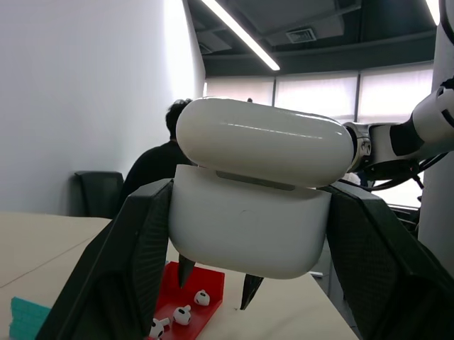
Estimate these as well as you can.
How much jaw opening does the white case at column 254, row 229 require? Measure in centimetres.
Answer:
2.7
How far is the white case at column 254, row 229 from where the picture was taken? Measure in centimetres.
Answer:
8.4
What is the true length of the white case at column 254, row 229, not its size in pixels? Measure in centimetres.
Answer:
4.8
